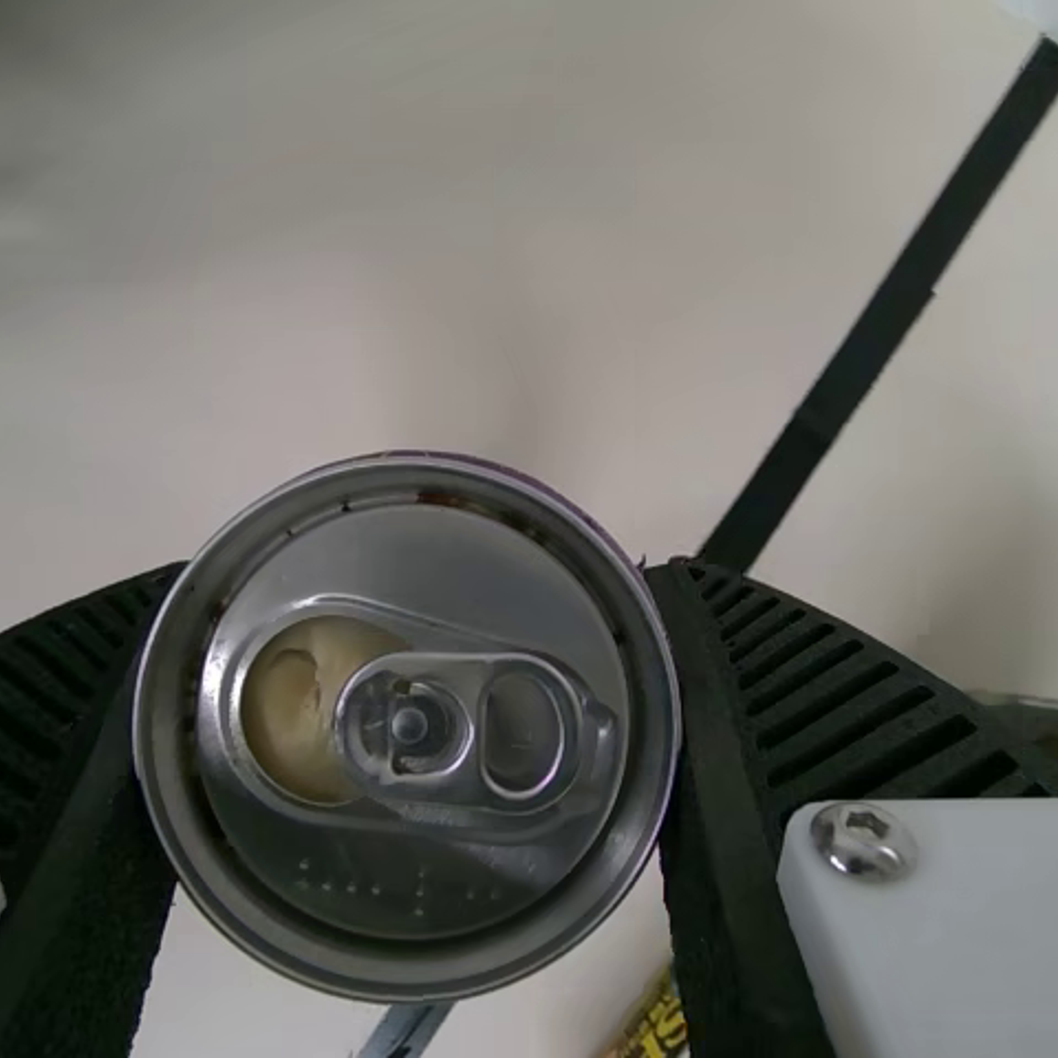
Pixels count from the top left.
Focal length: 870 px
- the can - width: 2.1 inches
